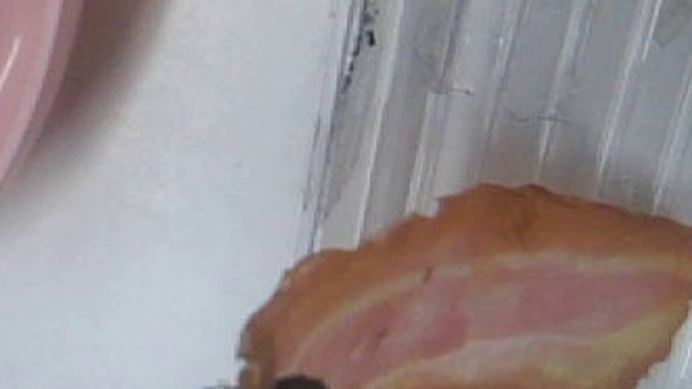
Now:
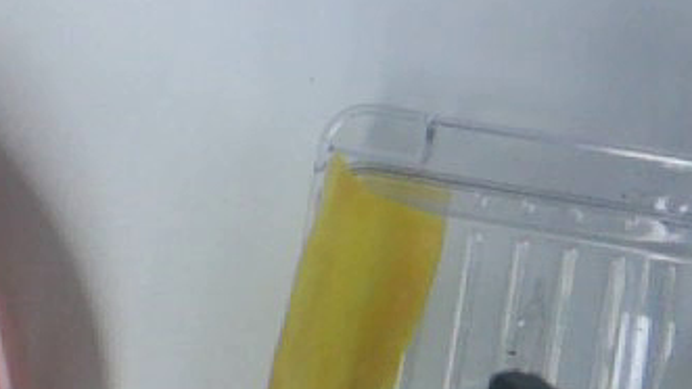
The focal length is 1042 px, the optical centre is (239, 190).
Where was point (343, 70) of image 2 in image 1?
out of view
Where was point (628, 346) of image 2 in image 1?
out of view
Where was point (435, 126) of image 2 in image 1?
out of view
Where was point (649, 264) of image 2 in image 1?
out of view
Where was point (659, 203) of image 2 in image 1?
out of view
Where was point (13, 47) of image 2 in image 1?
out of view
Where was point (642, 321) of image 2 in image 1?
out of view
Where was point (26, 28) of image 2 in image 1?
out of view
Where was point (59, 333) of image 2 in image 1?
out of view
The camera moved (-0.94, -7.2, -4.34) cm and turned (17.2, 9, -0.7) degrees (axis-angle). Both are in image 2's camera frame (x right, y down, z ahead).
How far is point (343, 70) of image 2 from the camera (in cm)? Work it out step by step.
Same point in image 1: out of view, so can't triangulate
Depth by eye ≈ 25.4 cm
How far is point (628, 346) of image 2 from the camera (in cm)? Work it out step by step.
Same point in image 1: out of view, so can't triangulate
Depth by eye ≈ 25.2 cm
